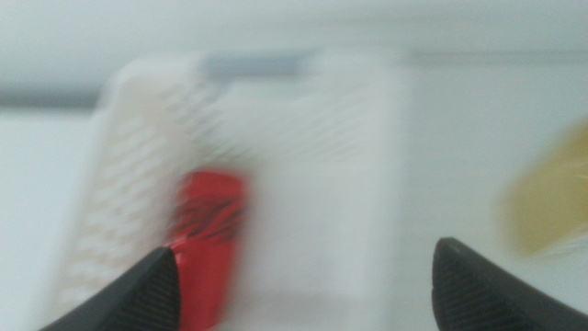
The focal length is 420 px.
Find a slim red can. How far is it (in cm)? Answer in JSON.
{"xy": [210, 241], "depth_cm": 34.5}
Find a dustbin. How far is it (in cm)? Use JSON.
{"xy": [275, 184], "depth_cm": 36.9}
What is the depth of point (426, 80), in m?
0.385
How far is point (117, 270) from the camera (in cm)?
29.0
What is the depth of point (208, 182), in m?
0.368
